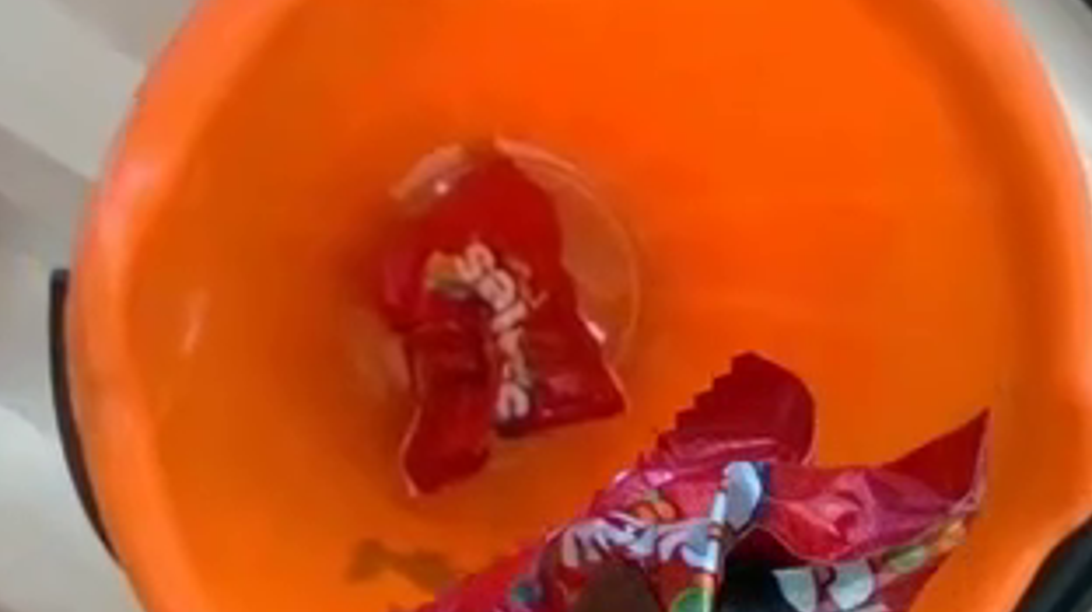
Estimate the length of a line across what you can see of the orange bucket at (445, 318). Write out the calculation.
Actual span ≈ 16.2 cm
Edges: (71, 395), (1082, 188)
Apparent span = √((1082 − 71)² + (395 − 188)²) = 1032 px
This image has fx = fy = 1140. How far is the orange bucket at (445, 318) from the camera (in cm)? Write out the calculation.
Depth = focal length × actual span ÷ apparent span = 1140 × 16.2 ÷ 1032 = 17.9 cm
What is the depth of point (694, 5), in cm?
21.1
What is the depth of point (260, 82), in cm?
17.1
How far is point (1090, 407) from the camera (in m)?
0.197
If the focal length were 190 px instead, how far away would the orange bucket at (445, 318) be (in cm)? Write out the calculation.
Depth = focal length × actual span ÷ apparent span = 190 × 16.2 ÷ 1032 = 3.0 cm
